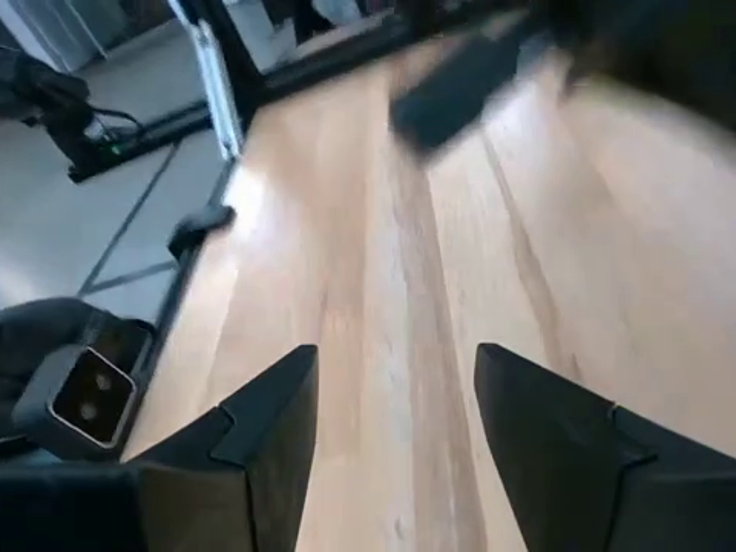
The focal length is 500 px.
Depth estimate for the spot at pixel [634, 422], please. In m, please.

0.070m

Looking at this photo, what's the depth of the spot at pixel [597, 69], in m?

0.141m

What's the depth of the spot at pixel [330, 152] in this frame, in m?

0.428m

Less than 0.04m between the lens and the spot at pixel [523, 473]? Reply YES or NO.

NO

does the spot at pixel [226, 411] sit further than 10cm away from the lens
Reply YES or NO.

NO

